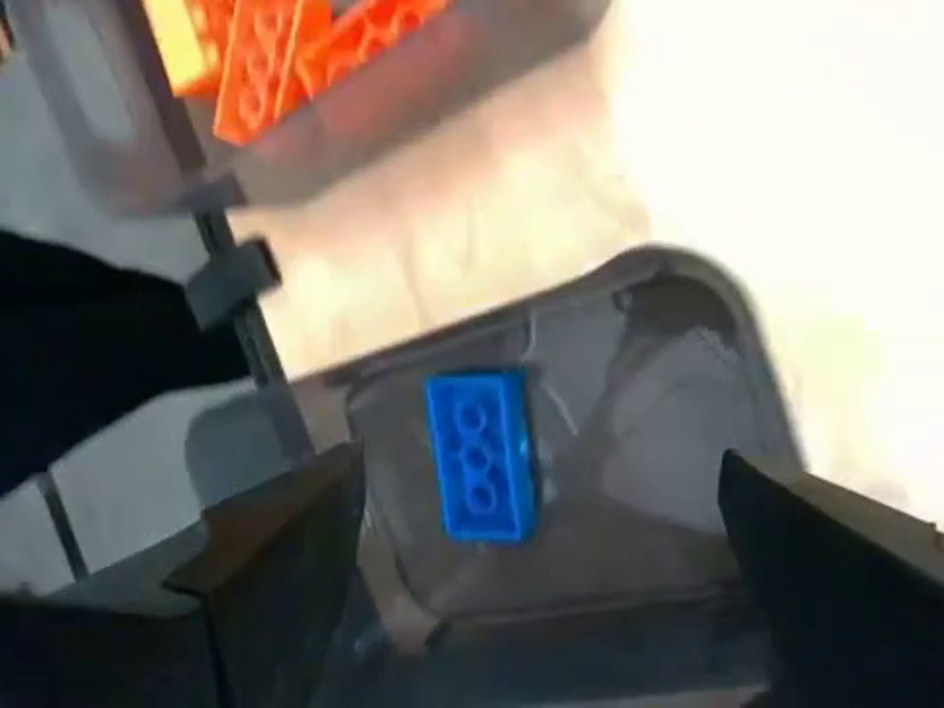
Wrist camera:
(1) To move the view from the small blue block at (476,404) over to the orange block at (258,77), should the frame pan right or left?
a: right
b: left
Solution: b
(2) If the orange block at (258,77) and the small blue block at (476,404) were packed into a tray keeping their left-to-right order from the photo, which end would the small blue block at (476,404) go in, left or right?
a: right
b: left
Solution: a
